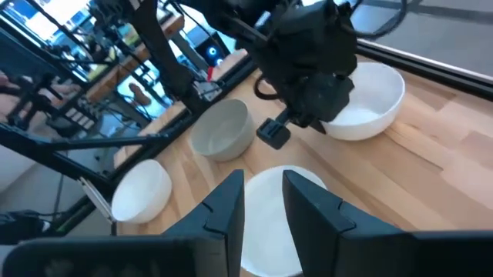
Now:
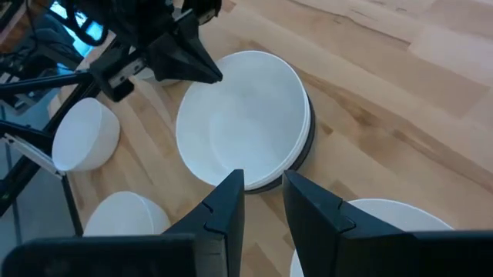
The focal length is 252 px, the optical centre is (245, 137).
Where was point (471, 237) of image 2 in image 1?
on the gripper
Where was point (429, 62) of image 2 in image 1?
[459, 192]
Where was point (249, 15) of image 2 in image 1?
hidden
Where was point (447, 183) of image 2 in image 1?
out of view
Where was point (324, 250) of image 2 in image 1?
on the gripper
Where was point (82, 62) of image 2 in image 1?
[151, 124]
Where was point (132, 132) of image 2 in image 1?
[181, 196]
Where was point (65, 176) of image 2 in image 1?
[115, 222]
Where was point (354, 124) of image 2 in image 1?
hidden
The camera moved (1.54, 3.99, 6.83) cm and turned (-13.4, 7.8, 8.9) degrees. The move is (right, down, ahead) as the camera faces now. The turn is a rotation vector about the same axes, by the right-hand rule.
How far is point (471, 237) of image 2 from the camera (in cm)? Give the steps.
In image 1: it moves with the camera, so can't triangulate
Depth by eye: about 3.5 cm
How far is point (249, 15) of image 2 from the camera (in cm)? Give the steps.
In image 1: hidden, so can't triangulate
Depth by eye: about 47.0 cm
